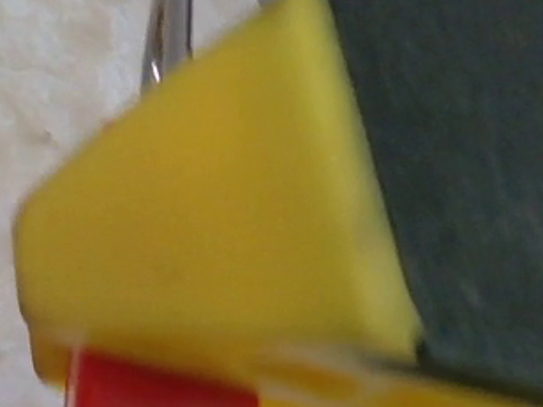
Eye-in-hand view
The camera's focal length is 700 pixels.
What's the camera's distance to point (x=233, y=67)?
Answer:
Roughly 6.6 cm.
In this picture, how far from the camera is point (x=397, y=90)?
Answer:
Depth: 6.5 cm.
How far from the camera would you say point (x=267, y=393) is?
Answer:
Around 7.4 cm.
Can you tell how far point (x=32, y=244) is from the camera?
Answer:
Point (x=32, y=244) sits about 7.2 cm away.
Give the depth of point (x=90, y=277) relative to the camera.
Answer:
About 6.8 cm from the camera.
Work out how far point (x=182, y=252) is from the camera's viewpoint.
Answer:
I'd say 6.5 cm.
I'd like the distance from the camera to point (x=314, y=281).
Answer:
Roughly 6.0 cm from the viewpoint.
